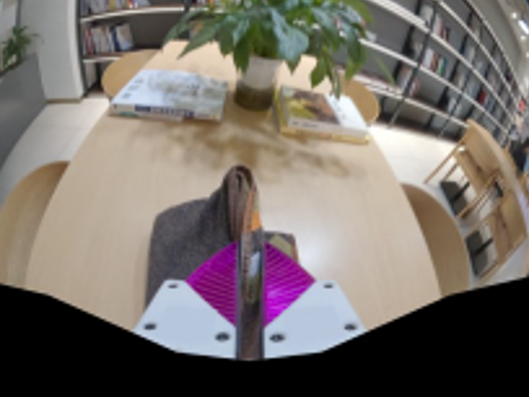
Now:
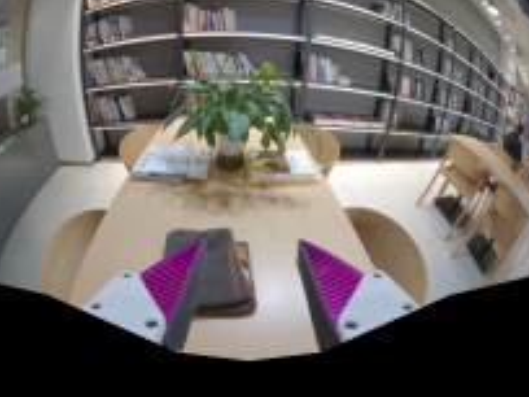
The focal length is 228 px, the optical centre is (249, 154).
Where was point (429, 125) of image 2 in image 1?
[442, 104]
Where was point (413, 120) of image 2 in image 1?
[428, 94]
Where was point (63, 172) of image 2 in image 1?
[49, 111]
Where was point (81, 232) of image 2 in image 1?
[41, 192]
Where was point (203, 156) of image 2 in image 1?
[216, 88]
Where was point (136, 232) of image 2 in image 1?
[107, 202]
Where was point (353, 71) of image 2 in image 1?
[380, 29]
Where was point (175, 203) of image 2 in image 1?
[171, 155]
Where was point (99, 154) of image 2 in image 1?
[89, 89]
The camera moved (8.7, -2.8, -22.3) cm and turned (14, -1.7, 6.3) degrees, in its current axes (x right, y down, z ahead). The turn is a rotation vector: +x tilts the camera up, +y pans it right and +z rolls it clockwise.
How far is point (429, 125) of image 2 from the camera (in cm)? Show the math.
Match in image 1: (442, 104)
Lens distortion: too large to triangulate
Estimated depth: about 245.9 cm
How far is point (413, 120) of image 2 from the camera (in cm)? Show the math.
Match in image 1: (428, 94)
Lens distortion: too large to triangulate
Estimated depth: about 246.2 cm
